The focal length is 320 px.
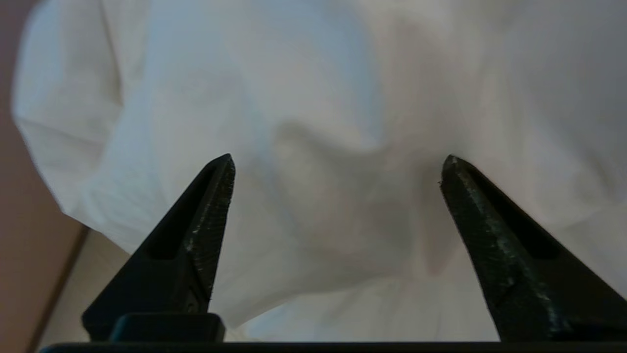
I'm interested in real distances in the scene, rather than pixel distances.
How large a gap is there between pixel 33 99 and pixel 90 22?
82 millimetres

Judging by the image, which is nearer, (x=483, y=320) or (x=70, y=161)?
(x=483, y=320)

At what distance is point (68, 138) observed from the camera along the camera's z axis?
0.893 feet

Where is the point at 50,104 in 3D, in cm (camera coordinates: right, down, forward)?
(-21.8, -6.1, 26.2)

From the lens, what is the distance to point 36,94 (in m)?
0.263

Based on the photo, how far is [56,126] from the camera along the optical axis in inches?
10.52

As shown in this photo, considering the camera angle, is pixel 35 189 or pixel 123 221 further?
pixel 35 189

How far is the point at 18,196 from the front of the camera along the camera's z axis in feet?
4.569

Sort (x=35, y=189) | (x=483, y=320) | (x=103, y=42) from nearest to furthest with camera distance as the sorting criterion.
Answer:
(x=483, y=320), (x=103, y=42), (x=35, y=189)

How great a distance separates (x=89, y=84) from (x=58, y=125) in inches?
1.86

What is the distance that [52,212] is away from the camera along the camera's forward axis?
1488 millimetres

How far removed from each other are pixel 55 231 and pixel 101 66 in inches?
66.79

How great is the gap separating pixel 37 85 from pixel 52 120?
30 millimetres

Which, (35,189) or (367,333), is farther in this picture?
(35,189)

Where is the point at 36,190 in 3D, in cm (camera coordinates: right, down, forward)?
(-125.7, 6.0, 143.3)

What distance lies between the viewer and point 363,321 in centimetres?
23.8

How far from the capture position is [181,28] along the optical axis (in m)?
0.152

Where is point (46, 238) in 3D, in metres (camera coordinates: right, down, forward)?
(-1.271, 0.286, 1.502)

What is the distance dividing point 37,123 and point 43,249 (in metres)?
1.641

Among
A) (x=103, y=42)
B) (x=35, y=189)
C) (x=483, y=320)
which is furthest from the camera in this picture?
(x=35, y=189)

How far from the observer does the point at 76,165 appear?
28.4cm

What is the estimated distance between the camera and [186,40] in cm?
15.0

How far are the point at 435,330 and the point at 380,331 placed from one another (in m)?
0.039
